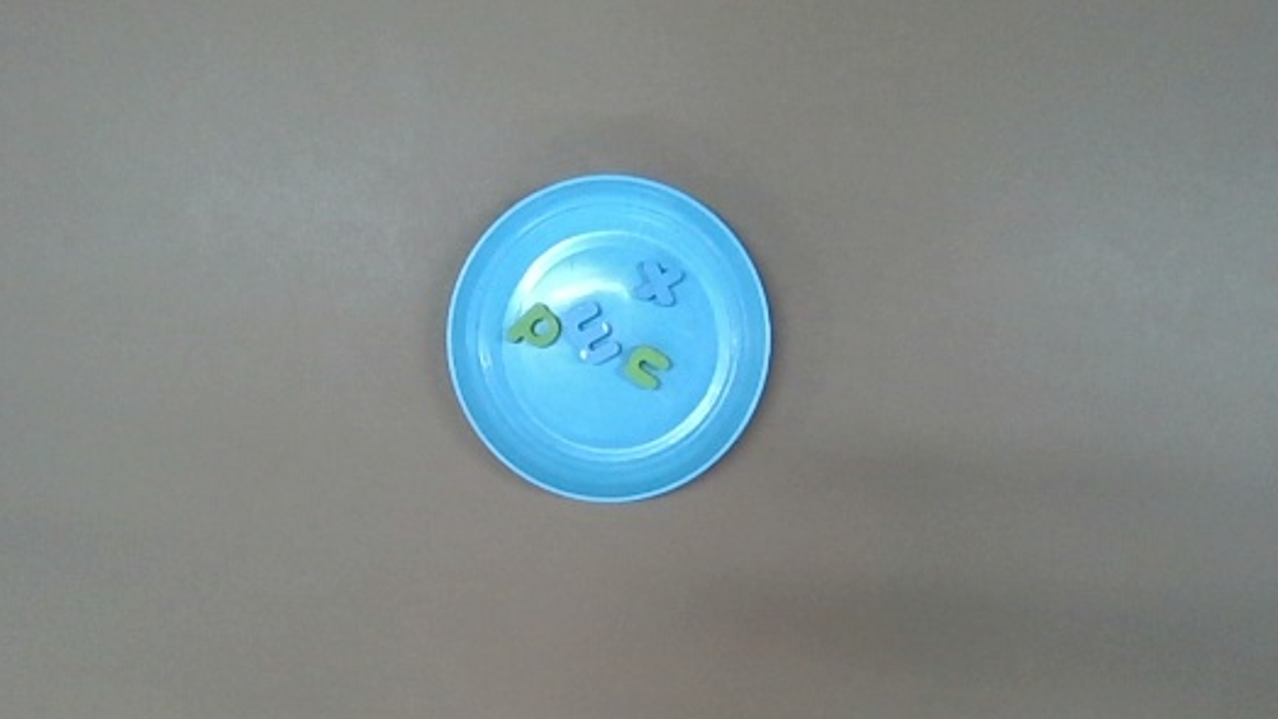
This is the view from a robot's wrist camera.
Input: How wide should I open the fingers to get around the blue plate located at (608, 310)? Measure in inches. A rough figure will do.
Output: Just about 8 in.
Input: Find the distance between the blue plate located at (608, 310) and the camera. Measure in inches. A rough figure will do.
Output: It's 23 in away.
